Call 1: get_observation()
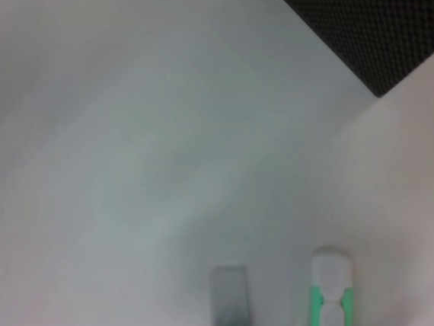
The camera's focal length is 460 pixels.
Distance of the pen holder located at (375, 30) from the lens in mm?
approx. 140 mm
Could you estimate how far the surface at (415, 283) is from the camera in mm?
approx. 180 mm
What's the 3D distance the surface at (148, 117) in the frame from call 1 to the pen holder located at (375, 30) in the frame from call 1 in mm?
approx. 97 mm
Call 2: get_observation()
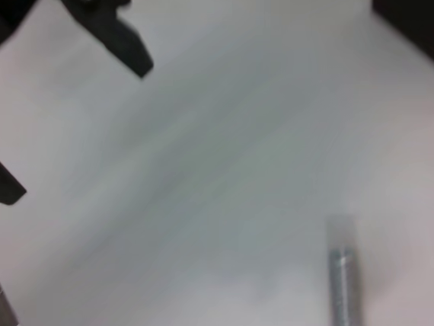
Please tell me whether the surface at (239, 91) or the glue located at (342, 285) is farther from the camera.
the surface at (239, 91)
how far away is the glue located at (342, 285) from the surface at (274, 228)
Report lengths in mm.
approx. 45 mm
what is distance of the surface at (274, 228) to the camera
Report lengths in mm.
approx. 256 mm
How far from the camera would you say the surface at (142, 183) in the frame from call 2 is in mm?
approx. 285 mm
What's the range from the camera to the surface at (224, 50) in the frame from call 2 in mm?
approx. 293 mm
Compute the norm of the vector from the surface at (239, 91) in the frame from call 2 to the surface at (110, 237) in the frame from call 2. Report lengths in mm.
approx. 120 mm
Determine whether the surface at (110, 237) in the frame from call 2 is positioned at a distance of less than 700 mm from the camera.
yes
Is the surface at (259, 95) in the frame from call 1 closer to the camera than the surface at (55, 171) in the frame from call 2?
yes
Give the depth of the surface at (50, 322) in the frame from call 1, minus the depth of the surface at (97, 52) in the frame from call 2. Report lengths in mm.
-125 mm
